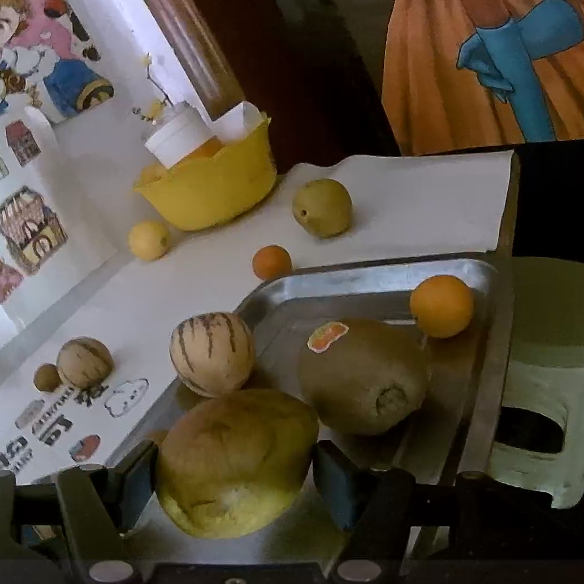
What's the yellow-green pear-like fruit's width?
47mm
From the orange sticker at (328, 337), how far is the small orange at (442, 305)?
68mm
